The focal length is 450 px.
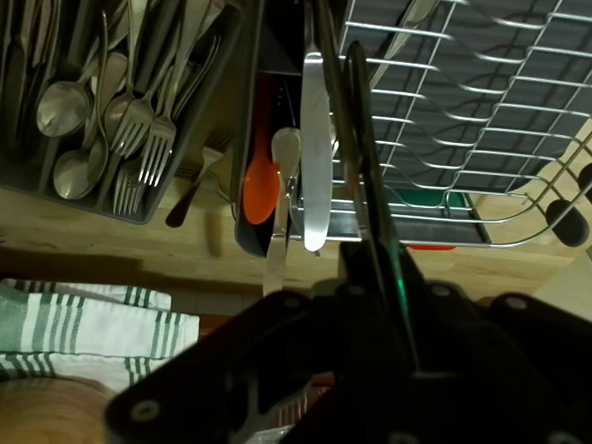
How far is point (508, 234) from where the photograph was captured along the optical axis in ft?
2.207

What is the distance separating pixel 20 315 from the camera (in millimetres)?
499

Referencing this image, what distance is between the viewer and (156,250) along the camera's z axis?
0.664m

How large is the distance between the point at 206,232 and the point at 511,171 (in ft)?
1.324

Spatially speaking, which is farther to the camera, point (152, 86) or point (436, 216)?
point (436, 216)

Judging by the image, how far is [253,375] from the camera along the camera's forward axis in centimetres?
10.2

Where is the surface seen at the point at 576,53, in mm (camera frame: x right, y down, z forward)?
(262, -158, 429)

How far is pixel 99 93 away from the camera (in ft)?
1.405

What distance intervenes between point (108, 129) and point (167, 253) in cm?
25.3

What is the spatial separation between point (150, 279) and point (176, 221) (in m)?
0.151

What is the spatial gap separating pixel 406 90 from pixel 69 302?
1.429 ft

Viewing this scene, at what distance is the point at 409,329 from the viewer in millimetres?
121

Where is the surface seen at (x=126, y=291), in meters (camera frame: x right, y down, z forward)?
(-0.206, 0.084, 0.546)

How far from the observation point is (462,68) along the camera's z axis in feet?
1.418

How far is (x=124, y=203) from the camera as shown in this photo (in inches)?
21.29

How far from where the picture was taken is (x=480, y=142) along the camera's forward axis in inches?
19.77

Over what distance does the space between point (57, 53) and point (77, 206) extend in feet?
0.592

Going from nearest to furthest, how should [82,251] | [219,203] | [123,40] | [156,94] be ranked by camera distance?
[123,40]
[156,94]
[219,203]
[82,251]

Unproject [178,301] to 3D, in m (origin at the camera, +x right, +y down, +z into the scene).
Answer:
(-0.194, 0.132, 0.742)

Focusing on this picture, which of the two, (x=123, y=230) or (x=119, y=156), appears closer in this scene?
(x=119, y=156)

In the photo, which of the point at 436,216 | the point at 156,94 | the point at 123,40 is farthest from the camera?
the point at 436,216

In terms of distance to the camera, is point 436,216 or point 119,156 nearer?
point 119,156

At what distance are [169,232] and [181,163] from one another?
0.442ft
